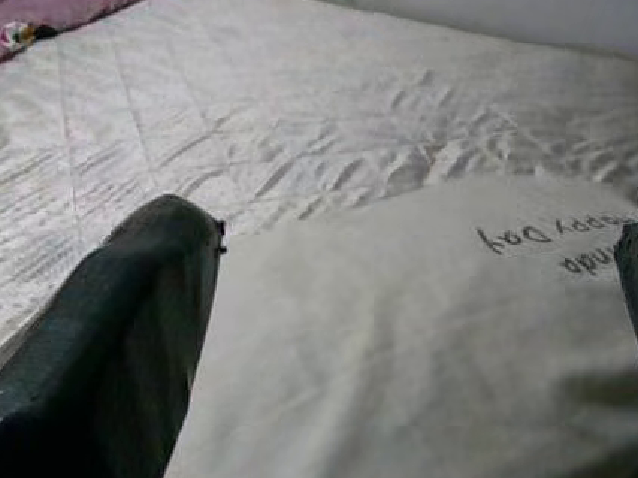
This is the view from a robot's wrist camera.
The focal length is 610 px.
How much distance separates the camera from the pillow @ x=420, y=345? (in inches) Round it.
about 14 in
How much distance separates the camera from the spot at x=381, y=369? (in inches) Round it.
about 14 in
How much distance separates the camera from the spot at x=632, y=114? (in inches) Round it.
about 39 in
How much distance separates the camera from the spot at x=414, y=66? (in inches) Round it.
about 44 in
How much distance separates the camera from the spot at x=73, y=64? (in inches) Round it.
about 42 in
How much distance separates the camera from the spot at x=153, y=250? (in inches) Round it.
about 3 in
